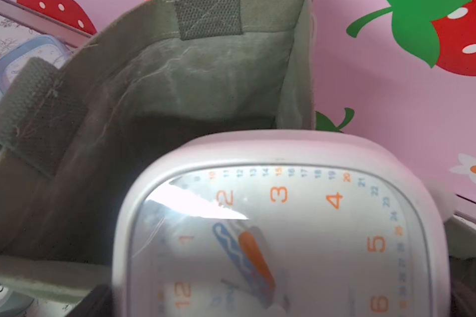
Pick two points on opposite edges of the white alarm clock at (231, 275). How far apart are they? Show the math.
True size ≈ 8.3 cm
Edge pixels: (113, 275), (448, 275)
Size in pixels = 448 - 113 = 335 px
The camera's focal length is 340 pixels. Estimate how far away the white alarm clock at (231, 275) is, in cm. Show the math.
Distance from the camera = focal length × true size / size in pixels = 340 × 8.3 / 335 = 8.4 cm
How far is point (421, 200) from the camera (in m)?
0.080
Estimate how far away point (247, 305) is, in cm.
8.3
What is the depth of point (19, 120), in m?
0.142
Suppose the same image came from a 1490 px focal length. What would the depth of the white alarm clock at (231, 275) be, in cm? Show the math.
Distance from the camera = focal length × true size / size in pixels = 1490 × 8.3 / 335 = 36.9 cm
